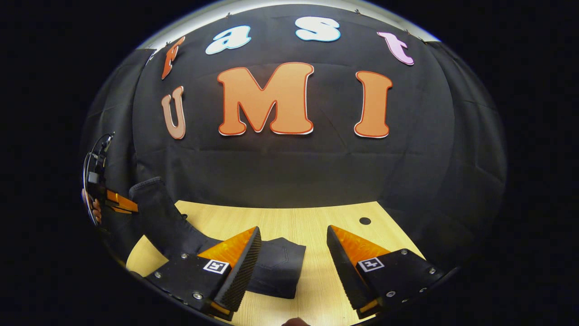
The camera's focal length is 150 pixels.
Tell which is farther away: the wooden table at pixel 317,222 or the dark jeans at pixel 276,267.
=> Looks like the wooden table.
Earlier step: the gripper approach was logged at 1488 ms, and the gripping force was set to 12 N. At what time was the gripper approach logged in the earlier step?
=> 1488 ms
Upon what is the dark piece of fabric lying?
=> On the wooden table
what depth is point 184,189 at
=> About 64.0 centimetres from the camera.
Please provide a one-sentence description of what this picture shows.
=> A fisheye view shows a gripper with black and orange fingers above a light wooden table with a dark piece of fabric on it, in front of a black backdrop bearing large letters that read "Fast UMI".
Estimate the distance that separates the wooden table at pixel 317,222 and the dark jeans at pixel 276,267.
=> Roughly 29.3 centimetres.
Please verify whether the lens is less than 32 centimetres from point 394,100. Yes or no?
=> No.
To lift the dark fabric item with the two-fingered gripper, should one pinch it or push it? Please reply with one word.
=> Pinch
